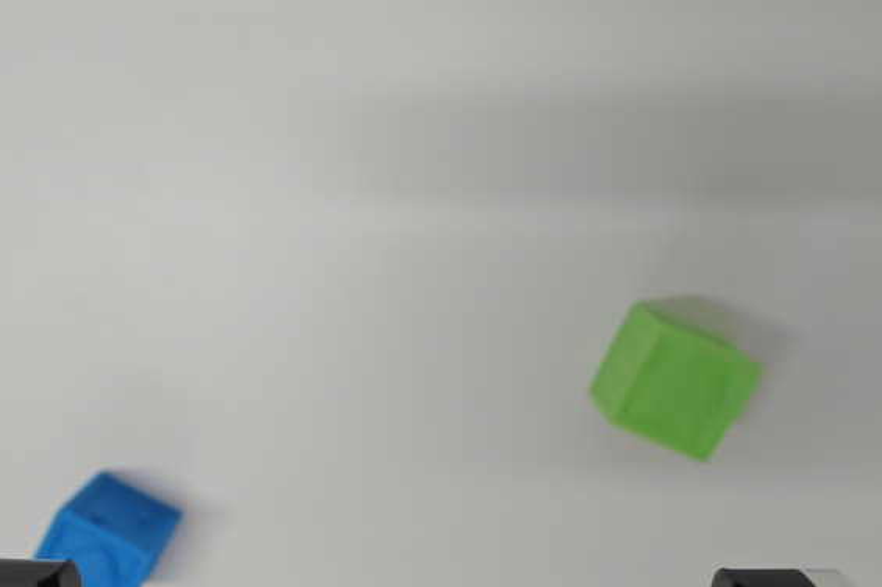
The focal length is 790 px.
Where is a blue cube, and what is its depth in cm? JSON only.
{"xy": [106, 545], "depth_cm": 41.6}
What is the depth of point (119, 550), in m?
0.416
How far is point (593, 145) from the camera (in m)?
0.404
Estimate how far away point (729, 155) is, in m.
0.403
